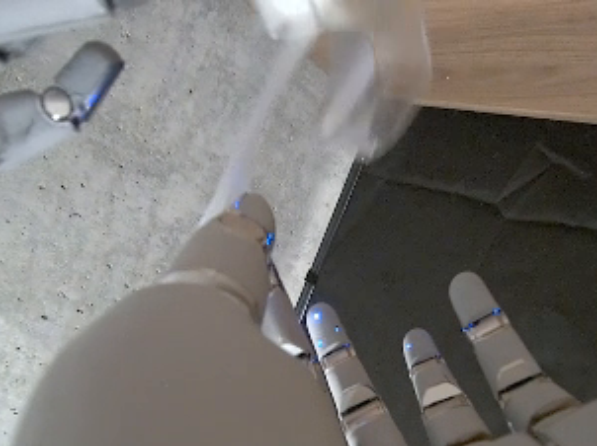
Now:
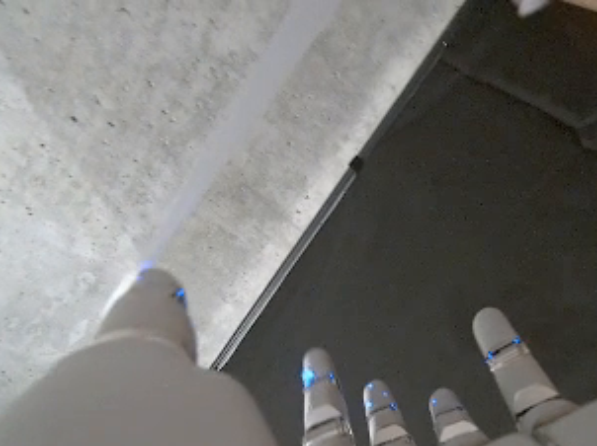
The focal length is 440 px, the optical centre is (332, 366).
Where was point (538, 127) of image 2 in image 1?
[463, 211]
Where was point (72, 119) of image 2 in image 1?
[42, 318]
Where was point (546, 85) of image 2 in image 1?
[459, 175]
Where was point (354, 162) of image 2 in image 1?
[309, 276]
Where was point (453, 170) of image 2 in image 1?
[400, 264]
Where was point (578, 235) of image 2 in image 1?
[528, 298]
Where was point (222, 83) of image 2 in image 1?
[174, 247]
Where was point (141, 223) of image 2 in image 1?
hidden
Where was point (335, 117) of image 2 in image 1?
[281, 243]
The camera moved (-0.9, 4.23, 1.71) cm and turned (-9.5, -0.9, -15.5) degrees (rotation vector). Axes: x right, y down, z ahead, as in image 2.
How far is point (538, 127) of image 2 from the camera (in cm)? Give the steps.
Match in image 1: (463, 211)
Lens distortion: small, but non-square pixels can throw off triangulation
Depth by eye ≈ 58.7 cm
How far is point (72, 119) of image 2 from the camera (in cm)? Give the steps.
Match in image 1: (42, 318)
Lens distortion: small, but non-square pixels can throw off triangulation
Depth by eye ≈ 73.7 cm
